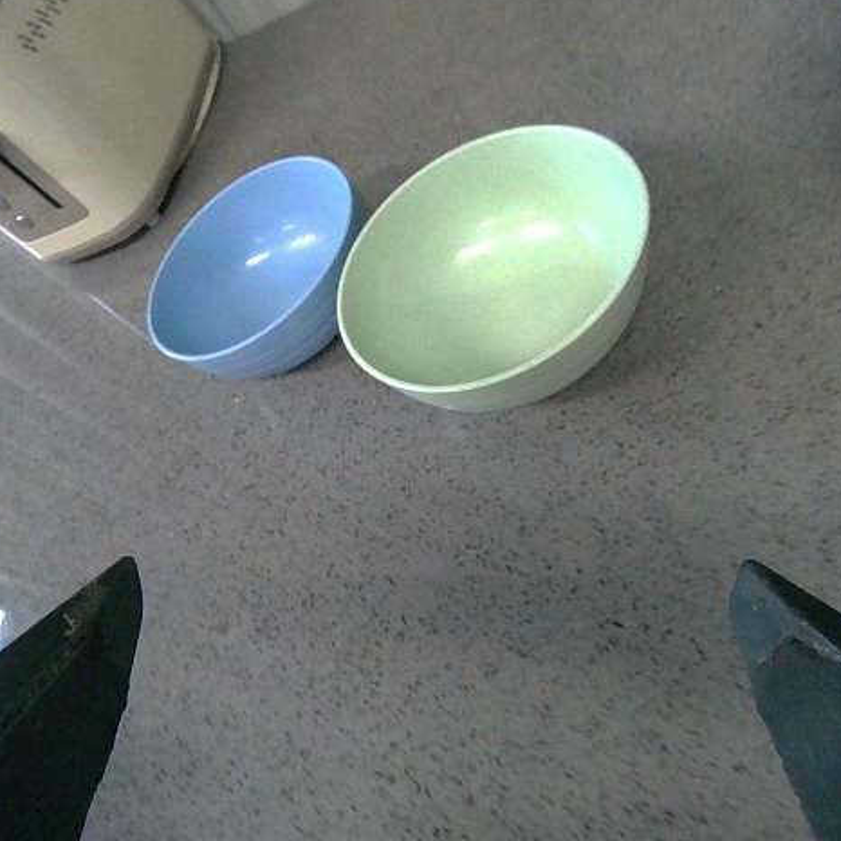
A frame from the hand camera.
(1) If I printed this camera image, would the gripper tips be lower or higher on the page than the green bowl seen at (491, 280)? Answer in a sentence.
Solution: The gripper tips are lower in the camera image.
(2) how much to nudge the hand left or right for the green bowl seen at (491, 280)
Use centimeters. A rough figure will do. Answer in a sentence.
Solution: To line the gripper up with the green bowl seen at (491, 280), it needs to move 5cm right.
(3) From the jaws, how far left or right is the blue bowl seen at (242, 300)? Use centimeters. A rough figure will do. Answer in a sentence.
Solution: The lateral shift required before the jaws line up with the blue bowl seen at (242, 300) is 8cm left.
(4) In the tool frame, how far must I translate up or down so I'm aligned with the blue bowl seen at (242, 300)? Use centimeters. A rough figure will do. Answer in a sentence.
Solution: For the arm to point straight at the blue bowl seen at (242, 300), its up/down shift in the gripper's frame is 9cm down.
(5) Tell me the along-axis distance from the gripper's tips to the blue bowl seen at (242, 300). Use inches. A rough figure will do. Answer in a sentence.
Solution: Moving straight along its axis, the tool tip reaches the level of the blue bowl seen at (242, 300) after 13in.
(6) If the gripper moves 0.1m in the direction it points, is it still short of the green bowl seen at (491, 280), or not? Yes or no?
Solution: Yes
